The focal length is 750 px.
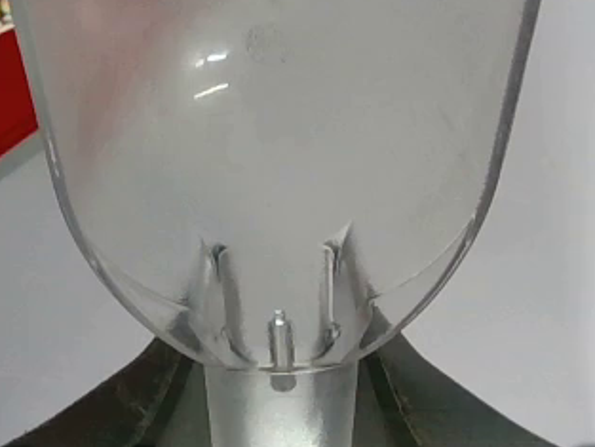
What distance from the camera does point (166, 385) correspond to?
0.09 metres

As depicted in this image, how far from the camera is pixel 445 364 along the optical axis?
0.71 metres

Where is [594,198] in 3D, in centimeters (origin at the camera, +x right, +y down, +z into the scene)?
(21.1, -1.8, 52.7)

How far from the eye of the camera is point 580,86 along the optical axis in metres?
0.48

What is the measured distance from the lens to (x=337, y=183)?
0.10 m

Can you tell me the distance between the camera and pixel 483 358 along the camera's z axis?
68.0 cm

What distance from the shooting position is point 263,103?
0.299ft

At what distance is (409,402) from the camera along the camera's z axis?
0.287ft

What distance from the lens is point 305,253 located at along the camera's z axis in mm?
101

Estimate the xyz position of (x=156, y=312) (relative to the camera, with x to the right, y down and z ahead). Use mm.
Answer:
(-20, 13, 106)

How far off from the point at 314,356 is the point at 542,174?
1.522ft

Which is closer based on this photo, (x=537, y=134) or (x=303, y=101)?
(x=303, y=101)

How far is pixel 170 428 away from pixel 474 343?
623mm

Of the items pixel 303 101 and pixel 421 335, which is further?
pixel 421 335

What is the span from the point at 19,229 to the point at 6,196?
0.114ft

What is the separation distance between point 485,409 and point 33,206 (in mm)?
687

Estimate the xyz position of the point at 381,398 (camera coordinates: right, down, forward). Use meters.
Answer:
(0.010, 0.021, 0.091)

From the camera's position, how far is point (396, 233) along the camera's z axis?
10.0 cm

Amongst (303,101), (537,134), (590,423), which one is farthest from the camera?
(590,423)

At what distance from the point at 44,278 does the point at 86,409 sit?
2.101 feet

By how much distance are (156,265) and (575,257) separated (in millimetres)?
518

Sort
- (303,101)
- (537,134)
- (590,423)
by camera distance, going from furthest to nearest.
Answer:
(590,423) > (537,134) > (303,101)
